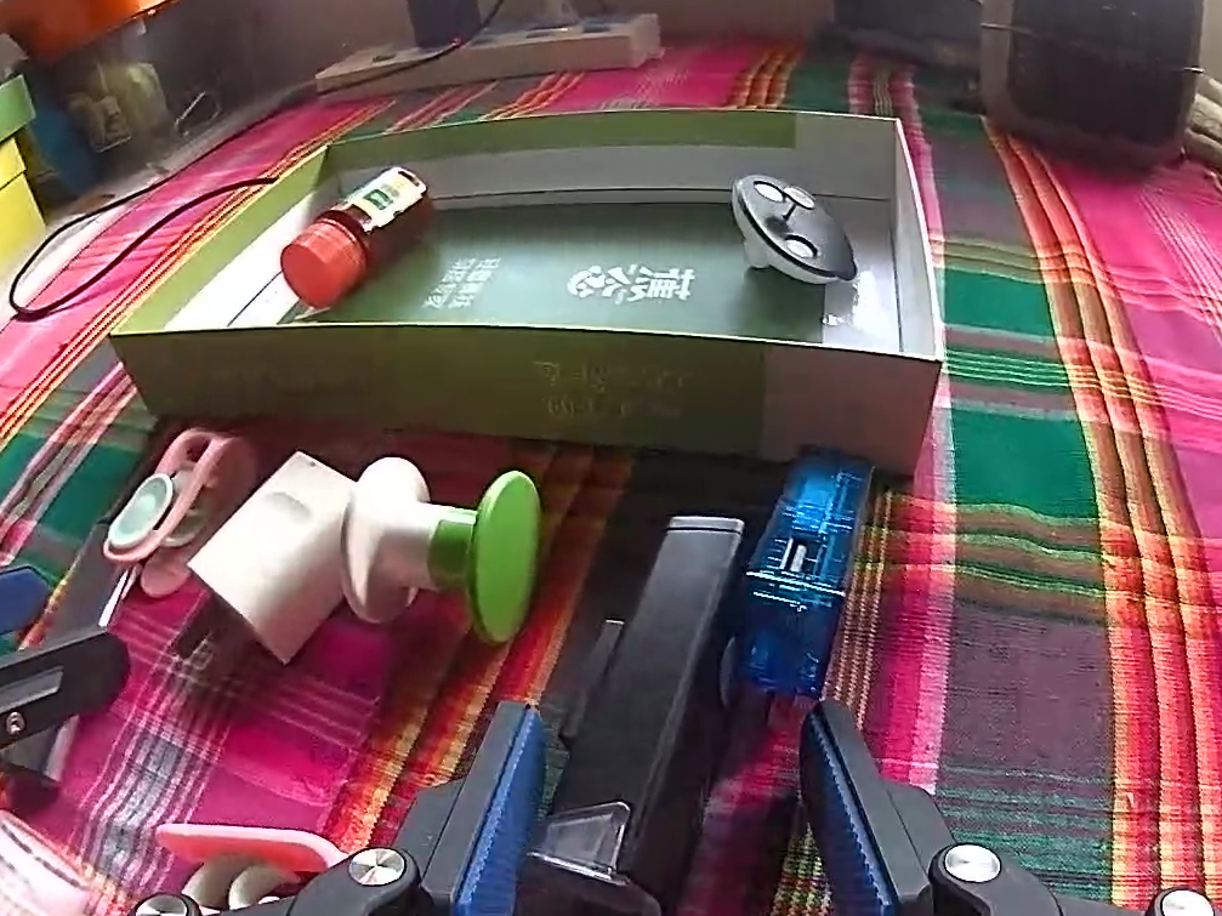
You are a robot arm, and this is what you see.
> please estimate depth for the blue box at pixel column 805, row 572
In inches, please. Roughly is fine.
I'd estimate 5 inches.
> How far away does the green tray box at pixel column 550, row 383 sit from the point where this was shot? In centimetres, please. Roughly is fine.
Looks like 17 centimetres.
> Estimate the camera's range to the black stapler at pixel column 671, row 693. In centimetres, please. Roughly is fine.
About 11 centimetres.
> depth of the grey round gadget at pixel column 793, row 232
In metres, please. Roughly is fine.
The camera is 0.21 metres from the grey round gadget at pixel column 793, row 232.
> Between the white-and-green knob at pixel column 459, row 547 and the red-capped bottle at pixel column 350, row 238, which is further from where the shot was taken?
The red-capped bottle is further.
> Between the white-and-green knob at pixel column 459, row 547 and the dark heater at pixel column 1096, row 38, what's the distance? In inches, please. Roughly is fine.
About 14 inches, straight-line.
